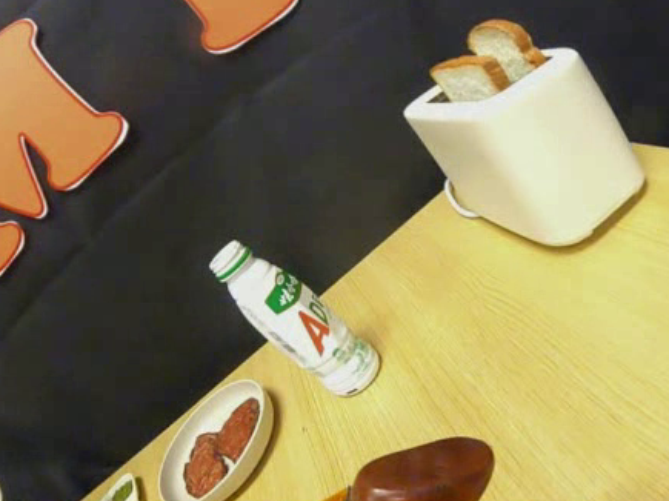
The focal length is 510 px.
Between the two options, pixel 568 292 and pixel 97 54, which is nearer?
pixel 568 292

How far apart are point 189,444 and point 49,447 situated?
1.563 ft

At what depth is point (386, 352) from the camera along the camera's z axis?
46.2 cm

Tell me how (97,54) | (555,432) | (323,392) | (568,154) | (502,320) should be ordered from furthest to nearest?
(97,54)
(323,392)
(502,320)
(568,154)
(555,432)

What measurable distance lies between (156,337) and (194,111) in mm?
396

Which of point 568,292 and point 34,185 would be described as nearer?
point 568,292

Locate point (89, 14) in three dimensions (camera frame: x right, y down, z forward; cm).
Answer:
(-36.8, -39.4, 58.0)

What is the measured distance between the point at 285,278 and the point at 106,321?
0.467 m

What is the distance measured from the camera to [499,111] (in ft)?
1.035

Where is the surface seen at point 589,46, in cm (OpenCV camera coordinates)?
(41.8, -40.2, 68.7)

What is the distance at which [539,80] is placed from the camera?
0.306 m

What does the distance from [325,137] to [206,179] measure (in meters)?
0.182

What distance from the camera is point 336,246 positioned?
0.748 meters

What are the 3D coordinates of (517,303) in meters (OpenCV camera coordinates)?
(0.150, 0.049, 0.384)

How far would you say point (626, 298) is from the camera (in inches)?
11.88

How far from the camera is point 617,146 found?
32.9 cm

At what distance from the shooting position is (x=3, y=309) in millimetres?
689

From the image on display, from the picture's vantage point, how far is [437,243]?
564 mm

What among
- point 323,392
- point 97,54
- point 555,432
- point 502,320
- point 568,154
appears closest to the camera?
point 555,432

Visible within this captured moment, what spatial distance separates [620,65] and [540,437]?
76.0 cm

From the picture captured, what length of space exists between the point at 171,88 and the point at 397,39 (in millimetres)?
333

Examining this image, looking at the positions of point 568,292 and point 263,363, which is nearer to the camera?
point 568,292

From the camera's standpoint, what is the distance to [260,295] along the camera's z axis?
15.39 inches
